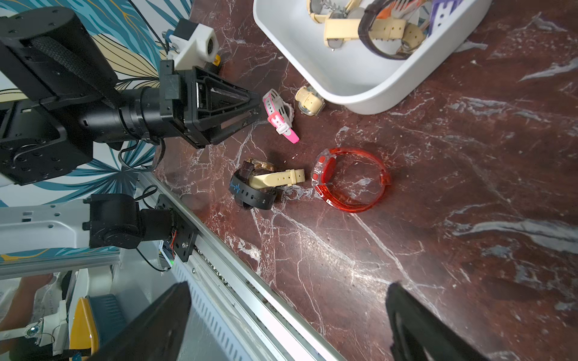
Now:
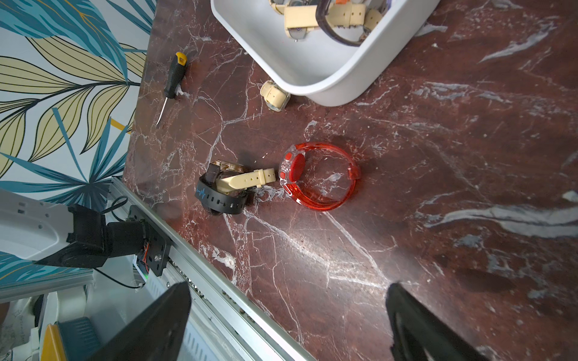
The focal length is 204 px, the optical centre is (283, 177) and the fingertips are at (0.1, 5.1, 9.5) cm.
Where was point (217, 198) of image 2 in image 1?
[251, 193]
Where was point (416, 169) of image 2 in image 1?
[447, 180]
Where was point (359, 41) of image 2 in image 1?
[396, 54]
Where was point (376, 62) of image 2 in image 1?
[415, 77]
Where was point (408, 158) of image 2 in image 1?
[440, 169]
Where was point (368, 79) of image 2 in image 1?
[405, 92]
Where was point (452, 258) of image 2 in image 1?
[479, 266]
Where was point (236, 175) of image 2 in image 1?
[269, 174]
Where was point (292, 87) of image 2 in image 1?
[332, 96]
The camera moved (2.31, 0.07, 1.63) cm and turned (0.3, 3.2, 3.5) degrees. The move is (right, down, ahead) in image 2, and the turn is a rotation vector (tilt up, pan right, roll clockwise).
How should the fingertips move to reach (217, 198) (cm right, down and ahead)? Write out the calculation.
In image 1: (251, 193)
Lens distortion: small
Without the rotation = (251, 193) rotated by (-0.3, -3.2, -3.5) degrees = (240, 197)
Disparity in x = 240 − 217 = 23 px
Pixels from centre = 240 − 283 = -43 px
Depth = (focal length × move right − pixels from centre × move ahead) / disparity = (204 × 2.31 − (-43) × 1.63) / 23 = (471.24 − (-70.09)) / 23 = 541.33 / 23 = 23.5 cm
Right of the camera ≈ -7.6 cm
Down from the camera ≈ 2.2 cm
From the fingertips = (right, down, depth) − fingertips = (-7.6, 2.2, 23.5) − (0.1, 5.1, 9.5) = (-7.7, -2.9, 14.0) cm
Between the fingers? no
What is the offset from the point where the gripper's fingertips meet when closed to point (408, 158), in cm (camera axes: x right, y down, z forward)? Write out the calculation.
In image 1: (440, 169)
Lens distortion: small
Without the rotation = (440, 169) rotated by (-0.3, -3.2, -3.5) degrees = (422, 162)
Disparity in x = 422 − 408 = 14 px
Pixels from centre = 422 − 283 = 139 px
Depth = (focal length × move right − pixels from centre × move ahead) / disparity = (204 × 2.31 − 139 × 1.63) / 14 = (471.24 − 226.57) / 14 = 244.67 / 14 = 17.5 cm
Right of the camera = (x − centre x) × depth / focal length = (408 − 283) × 17.5 / 204 = 10.7 cm
Down from the camera = (y − centre y) × depth / focal length = (158 − 177) × 17.5 / 204 = -1.6 cm
From the fingertips = (right, down, depth) − fingertips = (10.7, -1.6, 17.5) − (0.1, 5.1, 9.5) = (10.6, -6.7, 8.0) cm
Between the fingers? no
